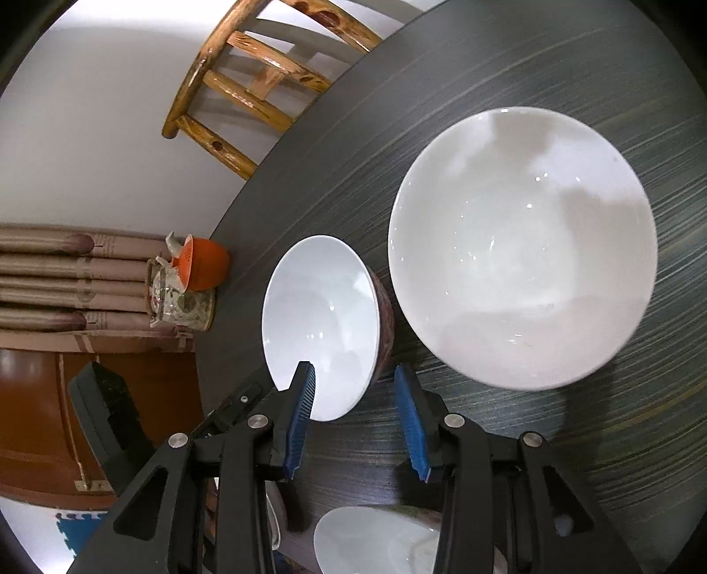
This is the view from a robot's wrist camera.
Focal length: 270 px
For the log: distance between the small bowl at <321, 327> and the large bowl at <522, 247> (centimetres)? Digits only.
15
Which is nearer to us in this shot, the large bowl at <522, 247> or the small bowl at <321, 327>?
large bowl
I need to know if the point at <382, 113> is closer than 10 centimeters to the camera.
Nope.
